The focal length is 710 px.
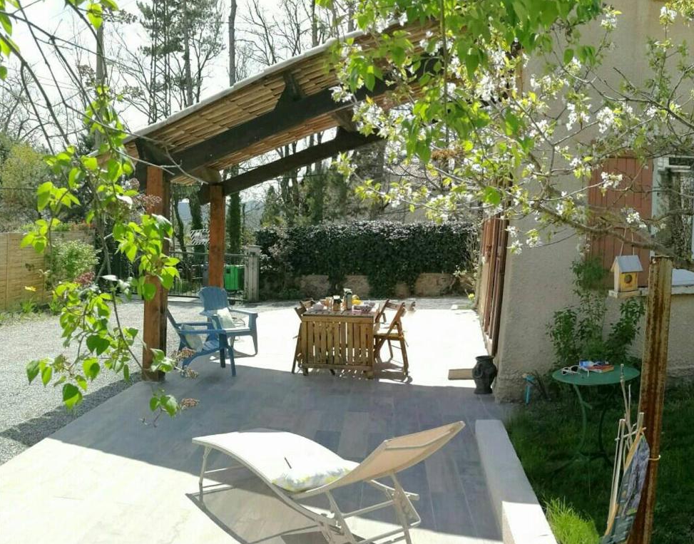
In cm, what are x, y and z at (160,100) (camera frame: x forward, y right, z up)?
(2476, -648, 596)

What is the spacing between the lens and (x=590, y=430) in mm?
5561

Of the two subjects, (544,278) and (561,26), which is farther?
(544,278)

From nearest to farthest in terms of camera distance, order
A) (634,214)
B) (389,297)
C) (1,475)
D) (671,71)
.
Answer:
(634,214)
(1,475)
(671,71)
(389,297)

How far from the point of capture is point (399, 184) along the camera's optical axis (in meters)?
4.91

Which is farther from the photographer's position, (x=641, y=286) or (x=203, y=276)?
(x=203, y=276)

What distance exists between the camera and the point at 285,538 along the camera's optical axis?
3.94 metres

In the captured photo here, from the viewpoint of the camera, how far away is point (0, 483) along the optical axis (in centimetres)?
467

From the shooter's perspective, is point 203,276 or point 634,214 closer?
point 634,214

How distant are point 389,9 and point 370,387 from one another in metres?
5.50

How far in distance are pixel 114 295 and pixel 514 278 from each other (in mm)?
5538

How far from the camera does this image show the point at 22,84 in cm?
187

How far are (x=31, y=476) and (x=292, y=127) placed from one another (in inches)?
162

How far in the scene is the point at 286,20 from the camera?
957 inches

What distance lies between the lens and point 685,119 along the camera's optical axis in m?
4.11

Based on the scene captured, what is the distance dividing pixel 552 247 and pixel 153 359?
5.50 metres

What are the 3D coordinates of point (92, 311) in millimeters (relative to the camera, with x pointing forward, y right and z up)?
(1749, -624, -96)

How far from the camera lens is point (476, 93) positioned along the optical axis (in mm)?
4121

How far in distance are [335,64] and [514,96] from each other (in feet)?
4.17

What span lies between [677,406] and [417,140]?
16.0ft

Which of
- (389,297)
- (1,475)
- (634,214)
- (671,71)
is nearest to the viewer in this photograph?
(634,214)

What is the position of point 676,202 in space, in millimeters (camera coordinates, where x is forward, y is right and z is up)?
(6522, 3013, 632)

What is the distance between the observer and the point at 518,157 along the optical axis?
9.64ft
